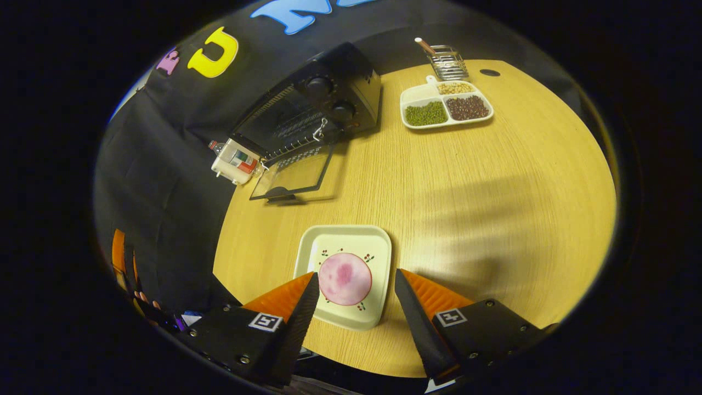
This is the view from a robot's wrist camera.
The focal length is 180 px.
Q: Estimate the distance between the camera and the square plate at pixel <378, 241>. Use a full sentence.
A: In camera coordinates, the square plate at pixel <378, 241> has a depth of 20.5cm.
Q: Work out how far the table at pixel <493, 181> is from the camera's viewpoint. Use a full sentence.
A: The z-distance from the camera to the table at pixel <493, 181> is 14.9cm.
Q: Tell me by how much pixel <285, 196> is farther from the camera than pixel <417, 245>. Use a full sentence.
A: The extra depth of pixel <285, 196> over pixel <417, 245> is 13.3cm.
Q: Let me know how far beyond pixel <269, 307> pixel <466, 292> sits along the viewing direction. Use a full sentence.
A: The distance from the camera to pixel <466, 292> minus the distance to pixel <269, 307> comes out to 4.5cm.
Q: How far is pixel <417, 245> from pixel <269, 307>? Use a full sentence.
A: Pixel <417, 245> and pixel <269, 307> are 15.7cm apart.
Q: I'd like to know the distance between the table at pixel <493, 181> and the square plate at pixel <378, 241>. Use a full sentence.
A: The table at pixel <493, 181> and the square plate at pixel <378, 241> are 15.9cm apart.
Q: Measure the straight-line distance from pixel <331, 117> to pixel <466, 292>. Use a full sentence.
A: The direct distance between pixel <331, 117> and pixel <466, 292> works out to 33.1cm.
